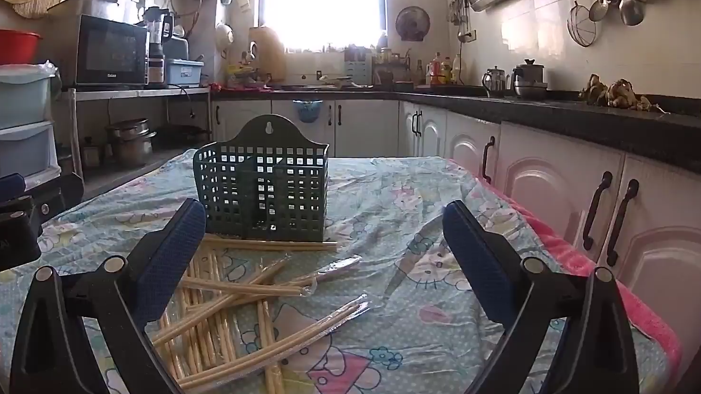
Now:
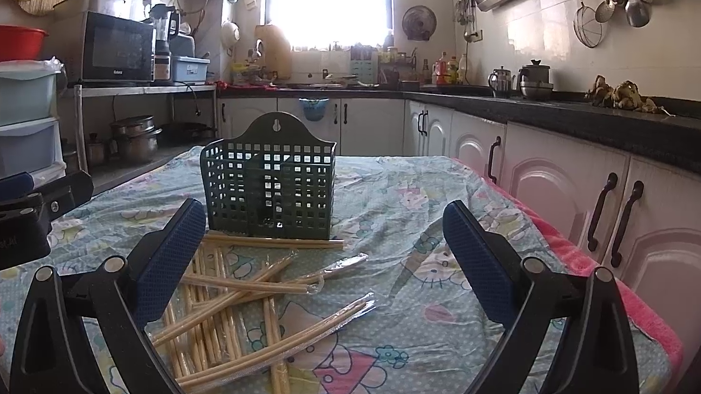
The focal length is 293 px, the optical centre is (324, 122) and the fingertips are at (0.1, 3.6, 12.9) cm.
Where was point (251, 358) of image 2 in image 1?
[246, 360]
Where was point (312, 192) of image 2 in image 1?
[305, 194]
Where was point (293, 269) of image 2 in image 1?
[287, 272]
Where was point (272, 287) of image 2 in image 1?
[266, 290]
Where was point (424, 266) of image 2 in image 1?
[418, 267]
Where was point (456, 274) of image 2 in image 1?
[451, 275]
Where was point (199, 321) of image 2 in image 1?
[194, 324]
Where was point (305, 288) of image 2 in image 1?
[299, 290]
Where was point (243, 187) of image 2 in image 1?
[236, 190]
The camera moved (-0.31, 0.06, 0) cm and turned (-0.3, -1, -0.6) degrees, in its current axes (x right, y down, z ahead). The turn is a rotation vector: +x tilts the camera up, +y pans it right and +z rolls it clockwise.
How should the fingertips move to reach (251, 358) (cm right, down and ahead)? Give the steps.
Same point in image 1: (246, 360)
Lens distortion: too large to triangulate
Depth by eye ≈ 15.4 cm
Right of the camera ≈ -5.3 cm
Down from the camera ≈ 17.0 cm
Offset = (right, down, depth) - fingertips = (-5.3, 17.0, 15.4) - (0.1, 3.6, 12.9) = (-5.4, 13.4, 2.5) cm
Is that point where the fingertips would close? no
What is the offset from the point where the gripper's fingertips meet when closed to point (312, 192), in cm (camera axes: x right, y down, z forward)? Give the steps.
Same point in image 1: (305, 194)
Lens distortion: small
Without the rotation = (305, 194) rotated by (0.3, 1, 0.6) degrees = (309, 192)
Parallax in x = 309 - 312 = -3 px, too small to triangulate
Depth by eye ≈ 35.2 cm
Right of the camera ≈ -1.5 cm
Down from the camera ≈ 8.7 cm
Offset = (right, down, depth) - fingertips = (-1.5, 8.7, 35.2) - (0.1, 3.6, 12.9) = (-1.6, 5.1, 22.3) cm
Is that point where the fingertips would close? no
